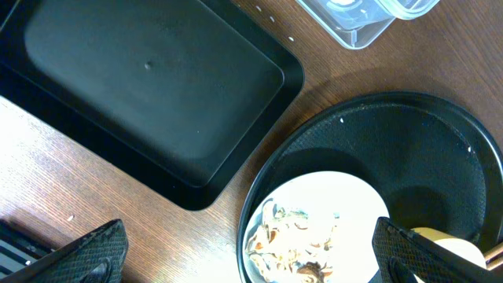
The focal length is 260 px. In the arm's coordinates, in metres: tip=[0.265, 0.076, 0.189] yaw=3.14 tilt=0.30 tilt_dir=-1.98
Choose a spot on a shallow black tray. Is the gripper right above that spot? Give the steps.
Shallow black tray: at (167, 81)
Going straight down, the gripper lands at: (230, 139)
Offset right in the image ≈ -0.067 m
Offset up in the image ≈ 0.064 m
Image right, in the arm's axes = (cos(yaw), sin(yaw)) = (cos(3.14), sin(3.14)) = (-1.000, 0.002)
Image up, in the arm's axes = (-sin(yaw), cos(yaw)) = (-0.002, -1.000)
Move = offset right × image right + offset up × image up = -0.067 × (-1.000, 0.002) + 0.064 × (-0.002, -1.000) = (0.067, -0.064) m
Goal = tip + move = (0.265, 0.076) + (0.067, -0.064) = (0.332, 0.012) m
Distance to move = √(0.067² + (-0.064)²) = 0.093 m
Lined up (within 0.02 m)? 0.093 ≥ 0.02, so no
